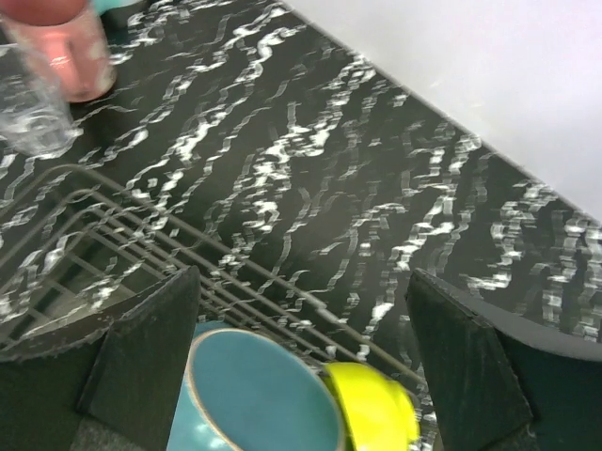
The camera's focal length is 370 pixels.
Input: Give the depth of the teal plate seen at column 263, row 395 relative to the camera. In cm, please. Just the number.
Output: 27.9
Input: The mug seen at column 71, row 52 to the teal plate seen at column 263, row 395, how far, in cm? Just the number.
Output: 38.9
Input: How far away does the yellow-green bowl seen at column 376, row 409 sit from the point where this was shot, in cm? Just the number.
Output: 28.6
